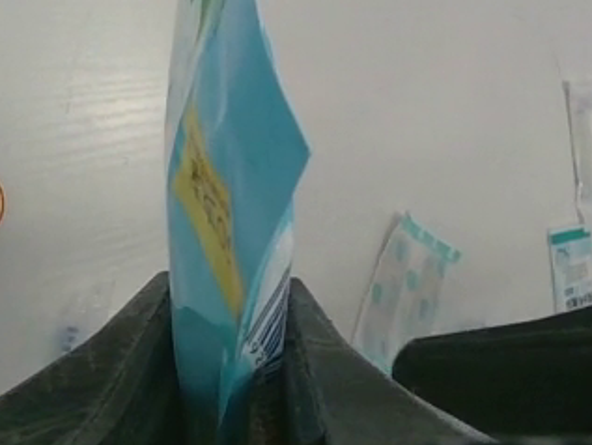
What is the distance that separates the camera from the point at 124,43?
34.5 cm

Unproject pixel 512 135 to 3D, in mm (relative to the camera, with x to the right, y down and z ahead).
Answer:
(143, -58, 542)

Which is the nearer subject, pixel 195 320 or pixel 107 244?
pixel 195 320

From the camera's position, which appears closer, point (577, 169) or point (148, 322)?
point (148, 322)

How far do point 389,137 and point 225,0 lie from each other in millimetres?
359

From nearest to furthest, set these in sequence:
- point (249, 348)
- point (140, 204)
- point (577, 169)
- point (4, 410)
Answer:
point (4, 410)
point (249, 348)
point (140, 204)
point (577, 169)

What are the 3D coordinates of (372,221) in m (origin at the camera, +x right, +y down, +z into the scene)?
(0.041, -0.001, 0.447)

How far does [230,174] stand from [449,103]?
0.411 metres

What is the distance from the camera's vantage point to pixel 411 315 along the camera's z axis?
0.465 meters

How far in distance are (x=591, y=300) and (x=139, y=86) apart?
0.398 m

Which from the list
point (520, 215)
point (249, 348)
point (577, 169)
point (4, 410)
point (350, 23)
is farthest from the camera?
point (577, 169)

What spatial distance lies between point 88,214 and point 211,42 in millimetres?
236

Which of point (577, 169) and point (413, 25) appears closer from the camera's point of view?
point (413, 25)

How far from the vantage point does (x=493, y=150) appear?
1.731 ft

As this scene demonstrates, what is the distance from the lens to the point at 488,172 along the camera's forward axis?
522 millimetres

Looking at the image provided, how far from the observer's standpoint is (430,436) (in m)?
0.077

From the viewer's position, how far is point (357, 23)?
446mm

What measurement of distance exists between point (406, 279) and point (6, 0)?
26.3cm

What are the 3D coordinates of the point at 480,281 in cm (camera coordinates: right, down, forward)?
(11.4, 3.6, 51.1)

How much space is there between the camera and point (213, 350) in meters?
0.107

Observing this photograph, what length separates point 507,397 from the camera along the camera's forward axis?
0.237 metres

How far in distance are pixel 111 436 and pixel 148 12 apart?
0.304m

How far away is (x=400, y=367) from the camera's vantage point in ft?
0.773
